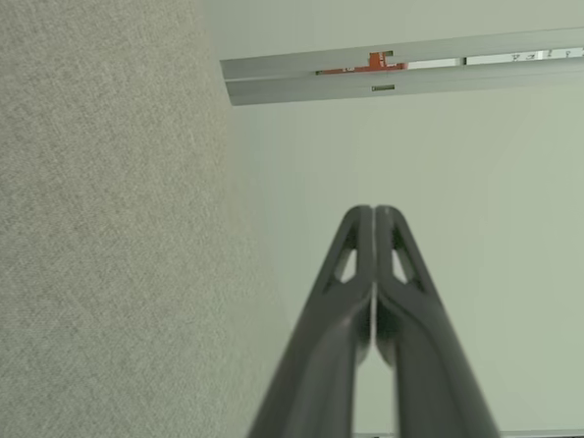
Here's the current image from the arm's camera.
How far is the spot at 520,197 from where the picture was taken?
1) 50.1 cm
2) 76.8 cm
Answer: 2
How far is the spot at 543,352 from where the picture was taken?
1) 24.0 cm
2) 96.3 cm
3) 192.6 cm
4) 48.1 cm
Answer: 2
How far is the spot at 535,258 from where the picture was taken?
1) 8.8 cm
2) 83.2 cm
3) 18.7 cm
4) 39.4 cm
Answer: 2
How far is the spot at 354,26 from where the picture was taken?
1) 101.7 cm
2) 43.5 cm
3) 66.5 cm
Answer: 3
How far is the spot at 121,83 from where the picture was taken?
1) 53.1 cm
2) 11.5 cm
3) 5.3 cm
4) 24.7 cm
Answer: 4
